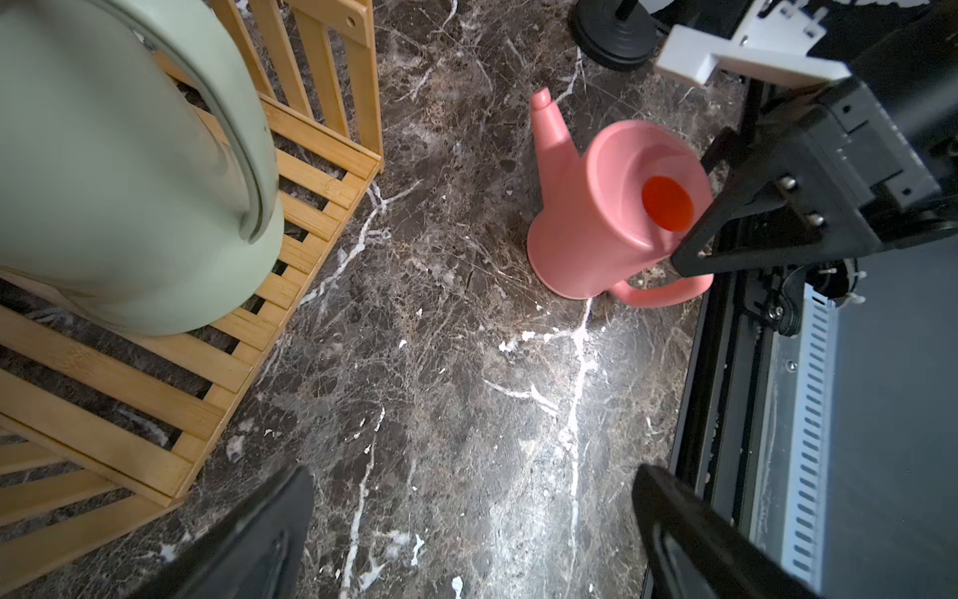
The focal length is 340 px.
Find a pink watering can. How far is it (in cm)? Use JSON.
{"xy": [597, 207], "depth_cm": 21.8}
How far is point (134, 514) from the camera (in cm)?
20.3
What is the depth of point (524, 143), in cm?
36.5
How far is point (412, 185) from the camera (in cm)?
32.8
